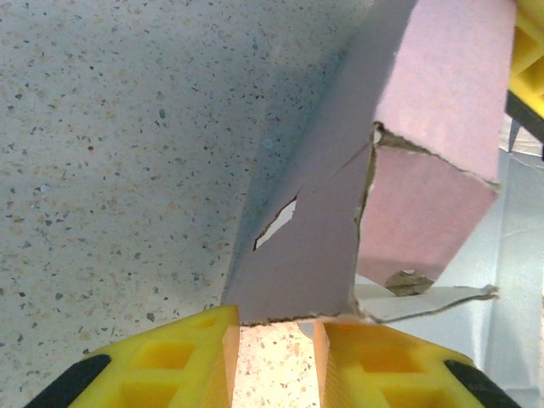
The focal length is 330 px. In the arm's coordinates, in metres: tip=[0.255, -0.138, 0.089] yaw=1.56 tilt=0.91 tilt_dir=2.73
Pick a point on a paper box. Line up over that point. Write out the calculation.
Paper box: pixel (388, 184)
Spot straight below the gripper: (205, 322)
Offset right in the image ~ 0.002 m
Offset up in the image ~ 0.026 m
Image right, in the arm's axes = (cos(yaw), sin(yaw)) = (cos(1.56), sin(1.56)) = (0.011, 1.000)
Image up, in the arm's axes = (-sin(yaw), cos(yaw)) = (-1.000, 0.011)
Move = offset right * image right + offset up * image up = 0.002 * (0.011, 1.000) + 0.026 * (-1.000, 0.011) = (-0.026, 0.002) m
Target = tip + move = (0.255, -0.138) + (-0.026, 0.002) = (0.229, -0.136) m
Length of the move = sqrt((-0.026)**2 + 0.002**2) = 0.026 m
Lined up before the move (within 0.02 m)? 0.026 >= 0.02, so no
